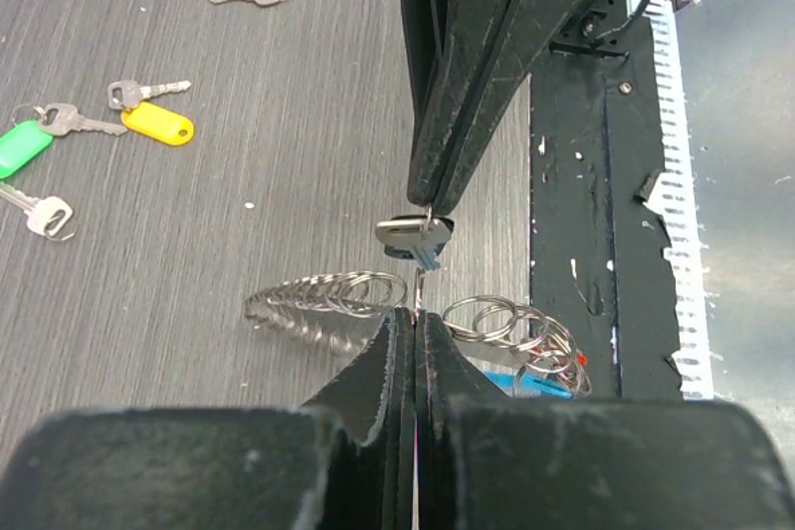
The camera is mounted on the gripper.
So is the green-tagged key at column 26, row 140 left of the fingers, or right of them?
Left.

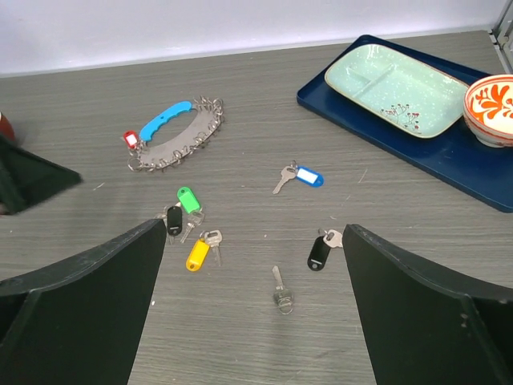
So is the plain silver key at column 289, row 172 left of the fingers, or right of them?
Right.

